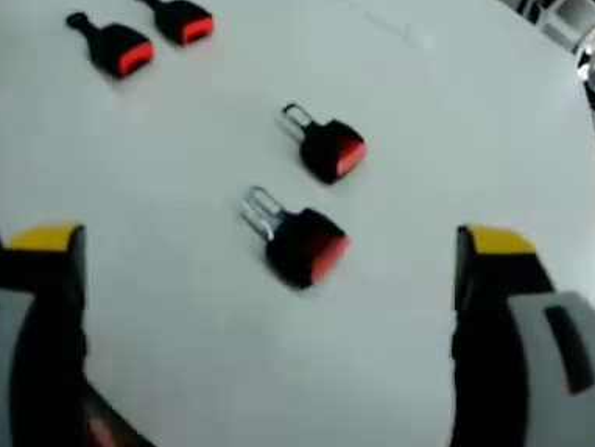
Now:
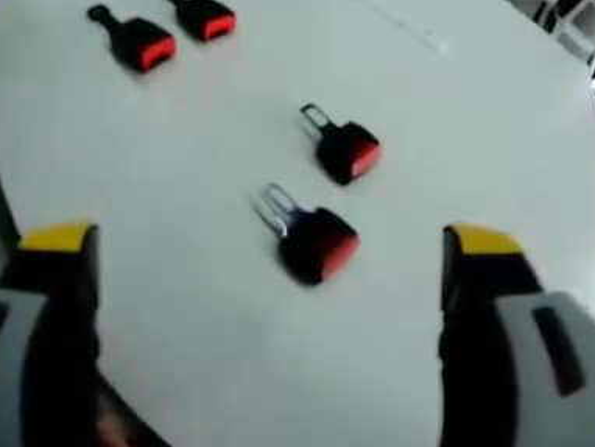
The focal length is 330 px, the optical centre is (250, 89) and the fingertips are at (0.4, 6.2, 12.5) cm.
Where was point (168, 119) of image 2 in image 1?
[148, 124]
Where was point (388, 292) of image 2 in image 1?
[382, 291]
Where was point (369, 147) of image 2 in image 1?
[354, 144]
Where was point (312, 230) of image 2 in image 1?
[299, 232]
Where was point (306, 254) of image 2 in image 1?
[294, 257]
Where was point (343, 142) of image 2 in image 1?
[327, 141]
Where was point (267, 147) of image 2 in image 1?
[249, 149]
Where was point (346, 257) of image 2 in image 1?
[336, 259]
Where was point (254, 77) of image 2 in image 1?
[234, 78]
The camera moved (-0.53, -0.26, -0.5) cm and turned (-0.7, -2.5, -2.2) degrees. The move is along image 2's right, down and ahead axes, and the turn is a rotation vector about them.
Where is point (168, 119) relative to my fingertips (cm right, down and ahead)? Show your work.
Same point in image 1: (148, 124)
Lens distortion: small
Without the rotation = (148, 124) rotated by (0.7, 2.5, 2.2) degrees = (163, 116)
Disparity in x = 163 - 168 = -5 px, too small to triangulate
Estimated depth ~ 31.1 cm
Right of the camera = (x - centre x) * depth / focal length = (168 - 250) * 31.1 / 330 = -7.7 cm
Down from the camera = (y - centre y) * depth / focal length = (119 - 89) * 31.1 / 330 = 2.8 cm
From the fingertips = (right, down, depth) - fingertips = (-7.7, 2.8, 31.1) - (0.4, 6.2, 12.5) = (-8.1, -3.4, 18.6) cm
Between the fingers? no
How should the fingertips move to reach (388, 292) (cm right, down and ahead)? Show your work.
Same point in image 1: (382, 291)
Lens distortion: too large to triangulate
Estimated depth ~ 21.9 cm
Right of the camera ~ 11.5 cm
Down from the camera ~ 16.9 cm
From the fingertips = (right, down, depth) - fingertips = (11.5, 16.9, 21.9) - (0.4, 6.2, 12.5) = (11.1, 10.7, 9.4) cm
Between the fingers? no
